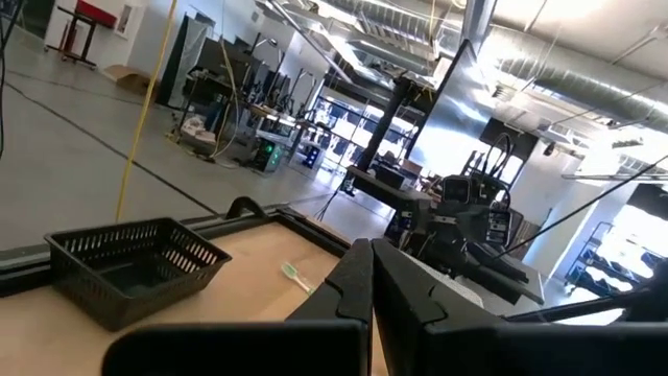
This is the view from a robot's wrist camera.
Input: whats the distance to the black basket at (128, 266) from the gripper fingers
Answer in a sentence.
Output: Right now, the black basket at (128, 266) is 39.2 centimetres from the gripper tips.
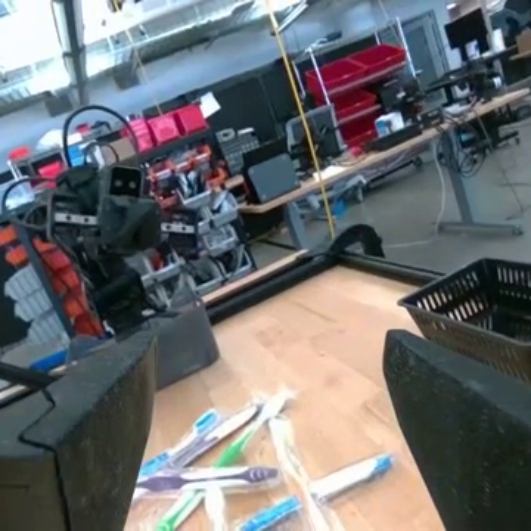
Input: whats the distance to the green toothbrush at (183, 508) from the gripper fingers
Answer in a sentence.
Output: Right now, the green toothbrush at (183, 508) is 32.3 centimetres from the gripper tips.
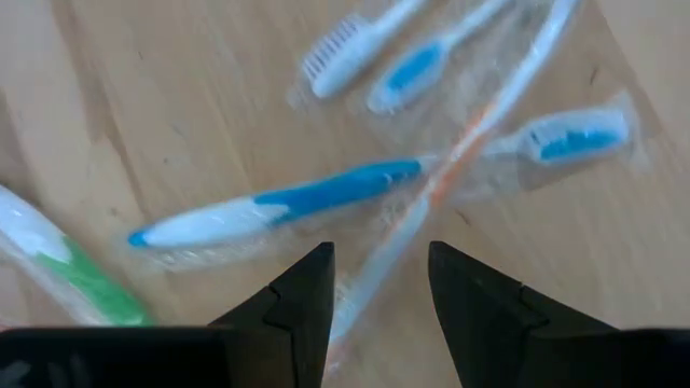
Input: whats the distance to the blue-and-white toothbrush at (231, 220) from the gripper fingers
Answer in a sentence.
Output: Right now, the blue-and-white toothbrush at (231, 220) is 5.8 centimetres from the gripper tips.
